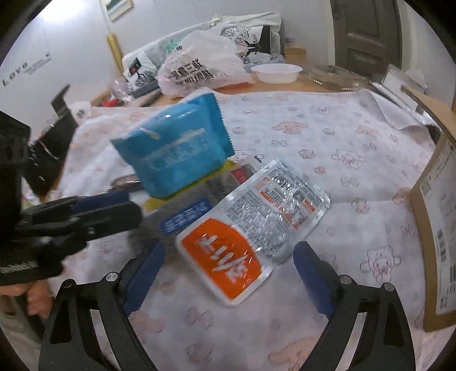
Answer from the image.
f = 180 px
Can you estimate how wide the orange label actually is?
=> 3.9 cm
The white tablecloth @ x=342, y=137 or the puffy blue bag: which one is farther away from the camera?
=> the white tablecloth
